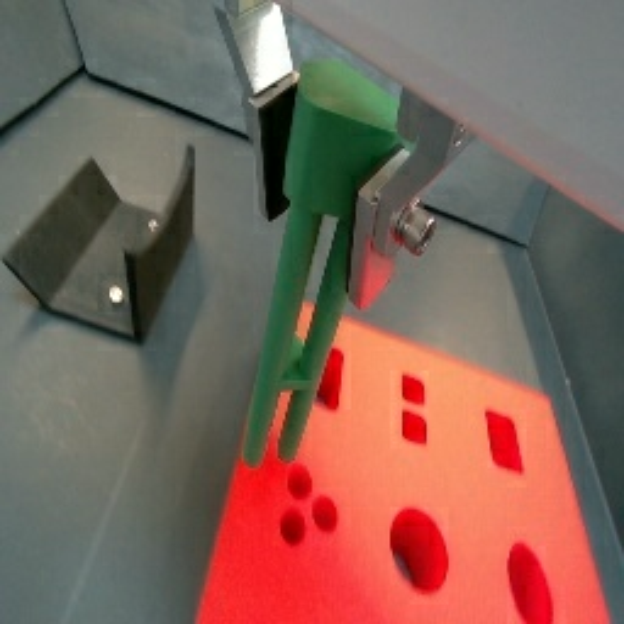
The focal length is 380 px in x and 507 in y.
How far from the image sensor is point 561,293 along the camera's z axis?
0.441 metres

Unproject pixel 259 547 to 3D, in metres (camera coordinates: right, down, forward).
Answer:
(-0.024, 0.094, 0.202)

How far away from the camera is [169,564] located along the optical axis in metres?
0.233

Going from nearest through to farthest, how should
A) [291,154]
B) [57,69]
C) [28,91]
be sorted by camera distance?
[291,154], [28,91], [57,69]

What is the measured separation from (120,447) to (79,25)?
0.463 metres

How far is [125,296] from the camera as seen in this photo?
0.323 meters

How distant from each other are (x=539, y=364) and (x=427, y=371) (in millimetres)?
190

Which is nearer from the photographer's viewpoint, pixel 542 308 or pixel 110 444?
pixel 110 444

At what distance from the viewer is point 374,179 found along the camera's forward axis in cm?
11.3

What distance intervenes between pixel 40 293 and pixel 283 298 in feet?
0.822

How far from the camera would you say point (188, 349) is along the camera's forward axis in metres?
0.318

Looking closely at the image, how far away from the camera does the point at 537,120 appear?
0.199 feet

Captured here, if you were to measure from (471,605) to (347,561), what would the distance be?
0.072 m

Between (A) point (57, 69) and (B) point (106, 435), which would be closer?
(B) point (106, 435)

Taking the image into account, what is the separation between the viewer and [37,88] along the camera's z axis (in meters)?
0.447

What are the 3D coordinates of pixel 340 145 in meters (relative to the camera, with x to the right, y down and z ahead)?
(0.011, -0.038, 0.115)

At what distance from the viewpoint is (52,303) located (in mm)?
304

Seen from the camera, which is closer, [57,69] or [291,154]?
[291,154]

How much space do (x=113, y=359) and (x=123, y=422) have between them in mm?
45

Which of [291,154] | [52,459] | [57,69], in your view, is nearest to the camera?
[291,154]

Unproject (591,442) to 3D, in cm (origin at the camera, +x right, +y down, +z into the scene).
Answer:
(27.0, 9.2, 35.5)

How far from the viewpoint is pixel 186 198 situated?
348 millimetres

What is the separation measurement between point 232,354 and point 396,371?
136 mm
